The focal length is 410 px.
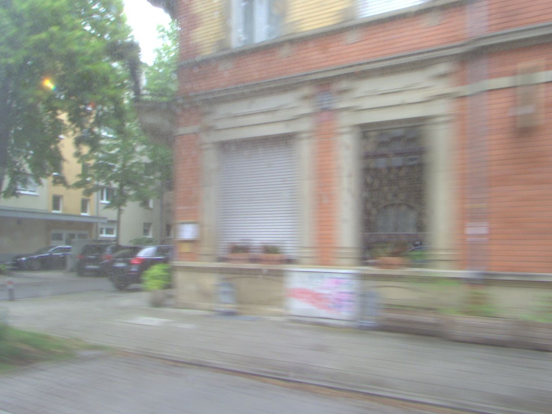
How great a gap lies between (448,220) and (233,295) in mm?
4106

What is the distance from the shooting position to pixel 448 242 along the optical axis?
21.7 feet

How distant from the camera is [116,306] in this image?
8690mm

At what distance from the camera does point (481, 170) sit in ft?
21.2

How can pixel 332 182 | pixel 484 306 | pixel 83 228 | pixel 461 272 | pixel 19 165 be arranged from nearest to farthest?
pixel 484 306 → pixel 461 272 → pixel 332 182 → pixel 19 165 → pixel 83 228

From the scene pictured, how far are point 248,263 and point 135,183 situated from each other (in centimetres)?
1529

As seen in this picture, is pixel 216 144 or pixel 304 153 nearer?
pixel 304 153

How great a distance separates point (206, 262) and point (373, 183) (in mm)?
10350

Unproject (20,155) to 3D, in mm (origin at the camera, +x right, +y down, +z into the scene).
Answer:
(-14468, -2823, 22568)

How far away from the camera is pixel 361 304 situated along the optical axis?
7069mm

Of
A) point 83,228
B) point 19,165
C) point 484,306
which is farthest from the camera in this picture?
point 83,228

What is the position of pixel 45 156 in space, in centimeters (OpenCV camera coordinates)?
(-1110, -235, 1927)

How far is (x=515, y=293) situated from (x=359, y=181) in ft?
9.55

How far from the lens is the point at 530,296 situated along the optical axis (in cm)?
604

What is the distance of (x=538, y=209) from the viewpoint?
6.10 meters

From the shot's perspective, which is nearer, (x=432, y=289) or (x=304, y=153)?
(x=432, y=289)

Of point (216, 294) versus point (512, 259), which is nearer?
point (512, 259)

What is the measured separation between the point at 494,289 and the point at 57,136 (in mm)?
18493

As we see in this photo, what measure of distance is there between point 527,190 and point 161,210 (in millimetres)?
37492

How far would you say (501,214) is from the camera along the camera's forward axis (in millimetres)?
6263

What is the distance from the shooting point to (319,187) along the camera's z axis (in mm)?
7525

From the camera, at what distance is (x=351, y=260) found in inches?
280

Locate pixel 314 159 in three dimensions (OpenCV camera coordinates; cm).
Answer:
(69, -83, 759)
